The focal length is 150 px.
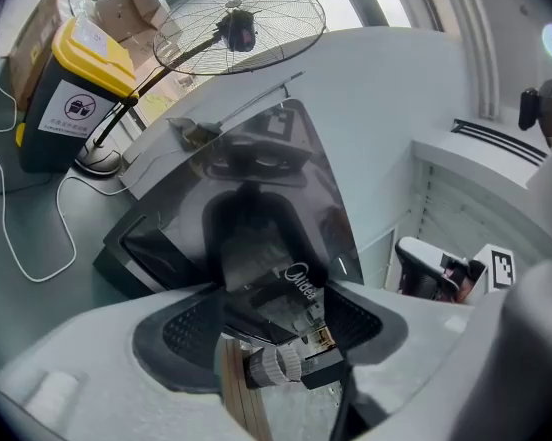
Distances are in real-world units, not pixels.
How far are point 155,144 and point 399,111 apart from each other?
1.972m

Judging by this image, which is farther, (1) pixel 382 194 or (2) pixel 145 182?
(1) pixel 382 194

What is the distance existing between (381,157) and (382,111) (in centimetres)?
44.2

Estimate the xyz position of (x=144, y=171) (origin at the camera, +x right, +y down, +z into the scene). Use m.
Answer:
(-0.777, -0.273, 0.700)

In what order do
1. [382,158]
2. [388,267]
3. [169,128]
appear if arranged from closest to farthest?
[169,128] → [382,158] → [388,267]

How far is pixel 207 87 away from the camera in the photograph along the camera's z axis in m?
0.670

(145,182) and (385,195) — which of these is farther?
(385,195)

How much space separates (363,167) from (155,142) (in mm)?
1613

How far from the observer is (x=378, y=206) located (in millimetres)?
1604

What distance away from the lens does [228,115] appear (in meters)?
0.788

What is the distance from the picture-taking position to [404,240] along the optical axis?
0.177 meters

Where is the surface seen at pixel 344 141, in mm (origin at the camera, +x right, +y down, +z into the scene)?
(560, -640, 1068)

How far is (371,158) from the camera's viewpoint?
1209 mm

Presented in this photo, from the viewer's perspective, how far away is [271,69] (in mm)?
682

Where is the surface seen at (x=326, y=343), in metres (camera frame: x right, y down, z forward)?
(1.291, 3.268, 3.302)

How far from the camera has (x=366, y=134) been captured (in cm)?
106.5

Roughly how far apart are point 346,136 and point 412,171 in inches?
46.98

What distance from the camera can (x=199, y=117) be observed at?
0.756 m

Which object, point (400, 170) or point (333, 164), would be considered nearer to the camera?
point (333, 164)

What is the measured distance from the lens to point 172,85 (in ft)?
2.330

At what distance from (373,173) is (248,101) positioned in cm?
130.7

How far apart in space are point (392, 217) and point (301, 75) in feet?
6.712

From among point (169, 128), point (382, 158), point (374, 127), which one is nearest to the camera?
point (169, 128)
